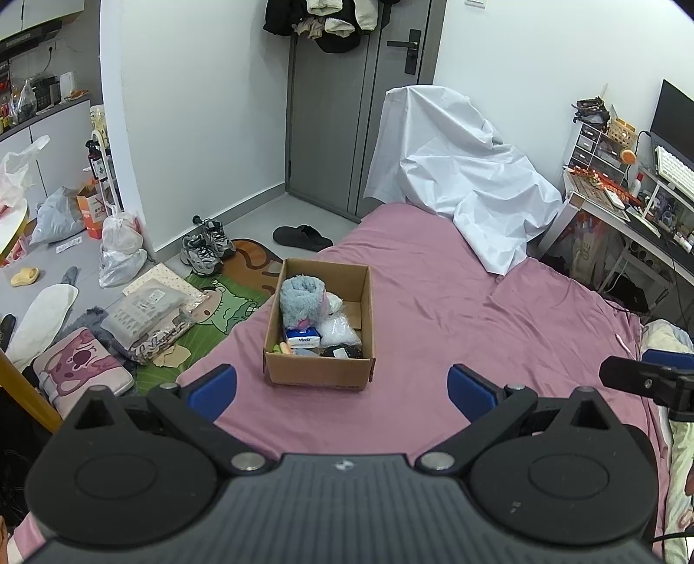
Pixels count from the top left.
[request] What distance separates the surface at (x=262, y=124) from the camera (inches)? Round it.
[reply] 58in
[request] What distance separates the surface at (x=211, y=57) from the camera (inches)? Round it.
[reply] 40in
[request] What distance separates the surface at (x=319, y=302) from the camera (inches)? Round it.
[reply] 20in
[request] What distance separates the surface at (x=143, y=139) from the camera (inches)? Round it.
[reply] 39in
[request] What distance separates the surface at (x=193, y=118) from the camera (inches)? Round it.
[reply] 44in
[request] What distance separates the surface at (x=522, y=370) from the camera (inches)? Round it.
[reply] 20in
